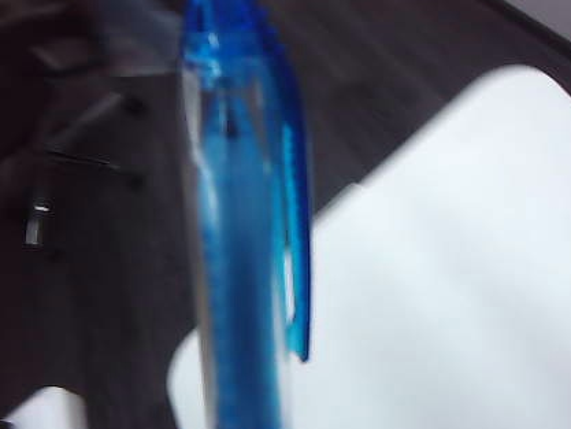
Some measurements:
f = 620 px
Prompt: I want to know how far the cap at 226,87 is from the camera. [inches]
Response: 3.1 inches

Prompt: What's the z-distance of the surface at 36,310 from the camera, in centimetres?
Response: 208.4 centimetres

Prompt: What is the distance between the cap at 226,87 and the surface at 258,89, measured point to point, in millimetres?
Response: 4 millimetres

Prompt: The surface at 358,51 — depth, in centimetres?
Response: 187.0 centimetres

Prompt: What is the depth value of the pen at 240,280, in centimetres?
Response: 8.4 centimetres

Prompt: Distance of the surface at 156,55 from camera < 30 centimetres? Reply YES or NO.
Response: YES

